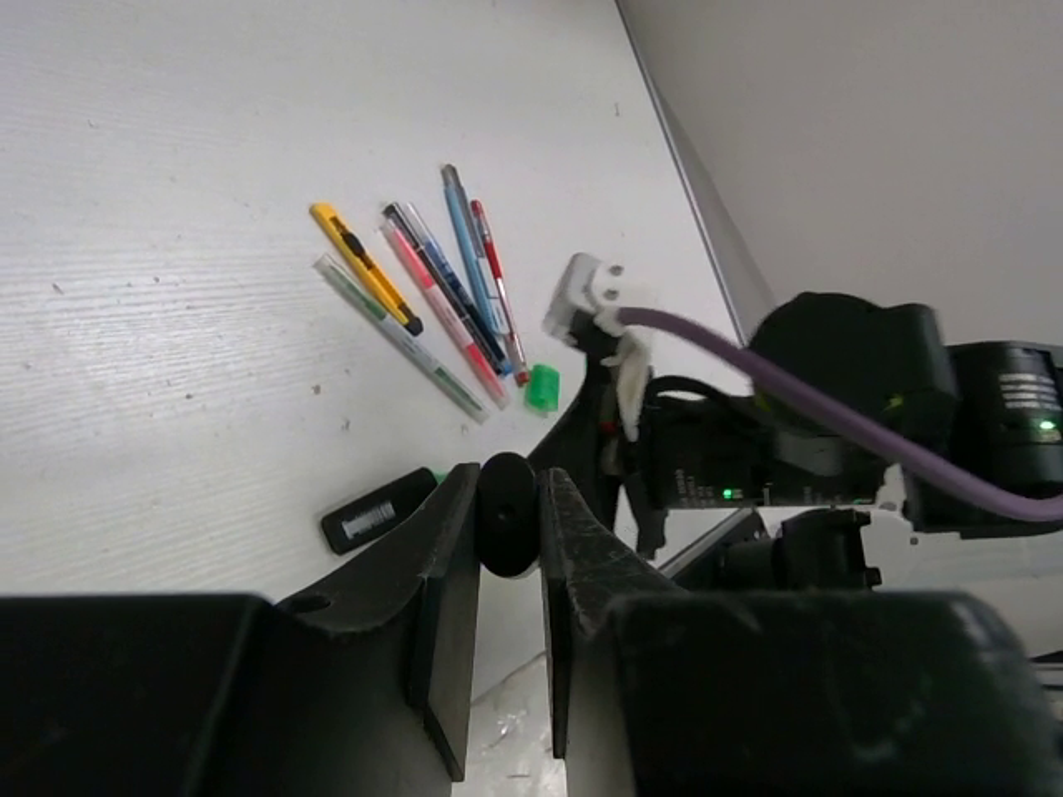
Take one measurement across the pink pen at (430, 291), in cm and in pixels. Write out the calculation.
Real size ≈ 15.5 cm
Edge pixels: (384, 221), (506, 405)
Size in pixels = √((506 - 384)² + (405 - 221)²) = 221 px
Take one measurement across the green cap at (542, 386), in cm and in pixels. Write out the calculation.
Real size ≈ 3.9 cm
Edge pixels: (542, 364), (542, 414)
Size in pixels = 414 - 364 = 50 px
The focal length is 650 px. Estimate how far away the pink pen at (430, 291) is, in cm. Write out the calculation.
Distance = focal length × real size / size in pixels = 650 × 15.5 / 221 = 45.6 cm
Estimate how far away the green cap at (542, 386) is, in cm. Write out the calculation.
Distance = focal length × real size / size in pixels = 650 × 3.9 / 50 = 50.7 cm
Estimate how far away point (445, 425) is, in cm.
43.8
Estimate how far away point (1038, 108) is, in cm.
66.7
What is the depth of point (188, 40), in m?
0.38
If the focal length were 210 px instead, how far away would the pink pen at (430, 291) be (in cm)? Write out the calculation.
Distance = focal length × real size / size in pixels = 210 × 15.5 / 221 = 14.7 cm
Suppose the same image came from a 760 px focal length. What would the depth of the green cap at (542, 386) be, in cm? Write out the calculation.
Distance = focal length × real size / size in pixels = 760 × 3.9 / 50 = 59.3 cm
